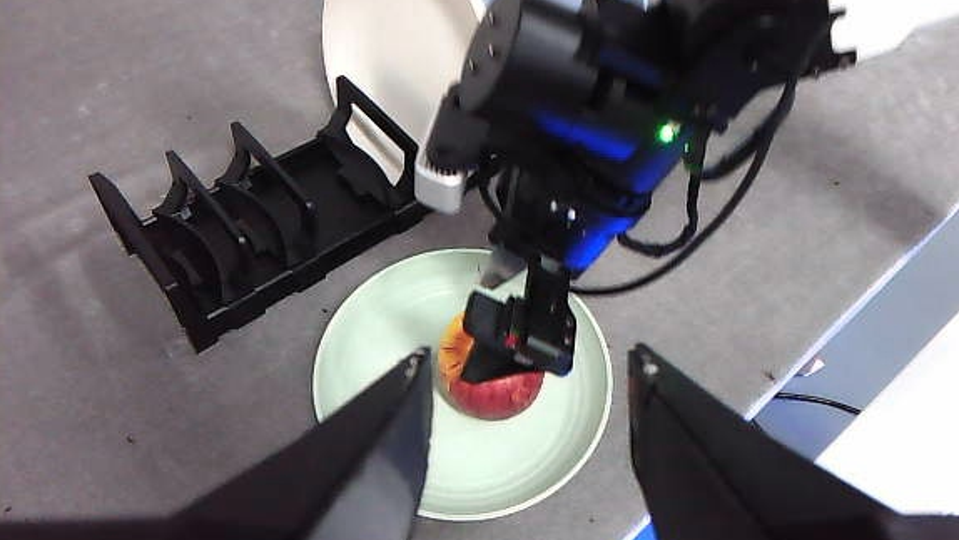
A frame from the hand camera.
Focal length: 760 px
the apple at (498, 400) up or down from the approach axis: down
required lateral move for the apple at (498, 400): left
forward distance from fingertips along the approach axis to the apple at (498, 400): 29 centimeters
